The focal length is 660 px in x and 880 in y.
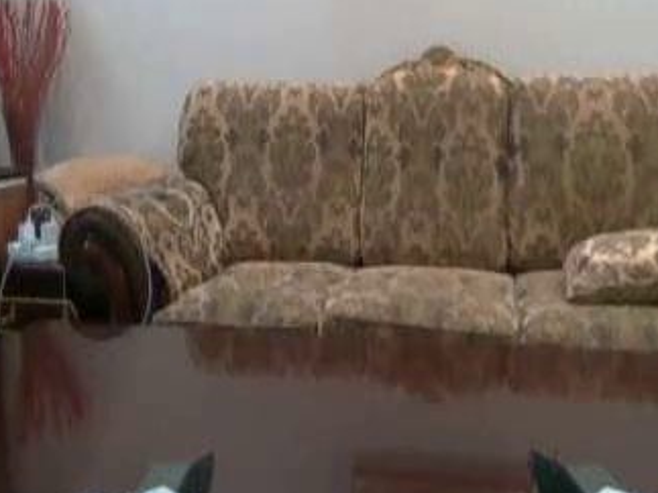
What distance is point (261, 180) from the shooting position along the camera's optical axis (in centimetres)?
254.9

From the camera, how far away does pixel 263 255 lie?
252.5cm

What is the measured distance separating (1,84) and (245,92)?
1.129 m

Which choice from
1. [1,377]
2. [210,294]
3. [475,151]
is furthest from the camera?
[475,151]

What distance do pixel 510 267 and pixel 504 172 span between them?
0.259 metres

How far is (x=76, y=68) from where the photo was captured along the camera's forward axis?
303.1 centimetres

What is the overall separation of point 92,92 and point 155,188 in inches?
34.14

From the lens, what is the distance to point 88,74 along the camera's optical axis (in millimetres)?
3020

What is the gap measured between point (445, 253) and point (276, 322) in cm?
73.9

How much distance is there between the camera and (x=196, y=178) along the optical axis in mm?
2610

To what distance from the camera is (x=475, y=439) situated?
107.8 centimetres

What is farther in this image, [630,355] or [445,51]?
[445,51]

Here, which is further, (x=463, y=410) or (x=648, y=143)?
(x=648, y=143)

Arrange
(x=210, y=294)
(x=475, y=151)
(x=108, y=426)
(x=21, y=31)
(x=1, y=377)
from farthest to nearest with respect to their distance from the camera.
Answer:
(x=21, y=31), (x=475, y=151), (x=210, y=294), (x=1, y=377), (x=108, y=426)

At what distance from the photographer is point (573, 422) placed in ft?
3.687

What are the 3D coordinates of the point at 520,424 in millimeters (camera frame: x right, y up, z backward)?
(324, -225, -1117)

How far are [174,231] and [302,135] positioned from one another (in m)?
0.574

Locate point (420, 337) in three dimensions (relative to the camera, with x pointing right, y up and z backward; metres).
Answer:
(0.211, -0.155, -1.529)

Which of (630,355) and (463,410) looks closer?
(463,410)

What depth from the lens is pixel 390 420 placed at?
1.135 meters

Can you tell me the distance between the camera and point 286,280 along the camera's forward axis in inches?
86.12

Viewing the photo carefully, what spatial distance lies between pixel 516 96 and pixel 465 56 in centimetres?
33.9

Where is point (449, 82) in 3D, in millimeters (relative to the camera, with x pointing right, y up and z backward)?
(442, 457, -2444)
